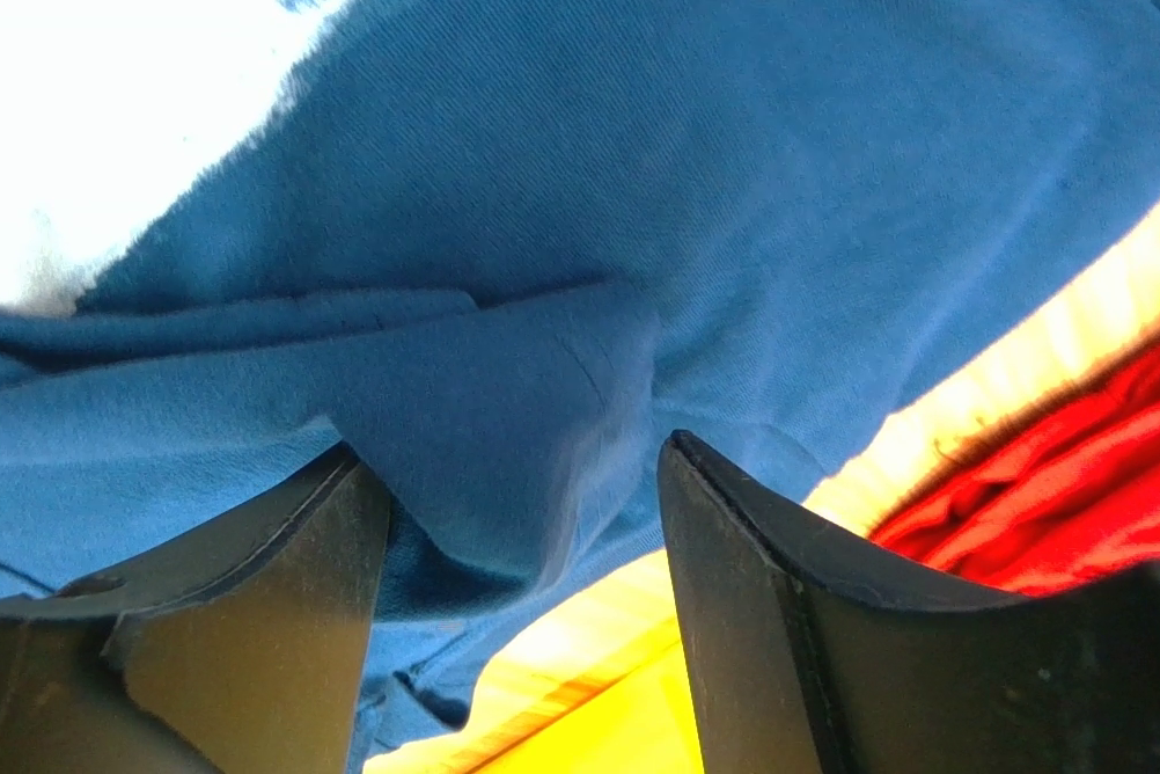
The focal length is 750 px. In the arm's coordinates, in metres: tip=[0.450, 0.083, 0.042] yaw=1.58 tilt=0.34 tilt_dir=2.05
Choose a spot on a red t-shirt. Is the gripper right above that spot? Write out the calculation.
Red t-shirt: at (1117, 445)
Where the gripper would land: (523, 440)
Error right in the image ≈ 0.195 m
Error up in the image ≈ -0.067 m
Image right, in the arm's axes = (cos(yaw), sin(yaw)) = (cos(1.58), sin(1.58)) = (-0.009, 1.000)
Image up, in the arm's axes = (-sin(yaw), cos(yaw)) = (-1.000, -0.009)
Move = error right × image right + error up × image up = 0.195 × (-0.009, 1.000) + (-0.067) × (-1.000, -0.009) = (0.065, 0.196) m
New position = tip + move = (0.450, 0.083) + (0.065, 0.196) = (0.515, 0.279) m
Distance to move = √(0.065² + 0.196²) = 0.206 m
Lined up (within 0.02 m)? 0.206 ≥ 0.02, so no
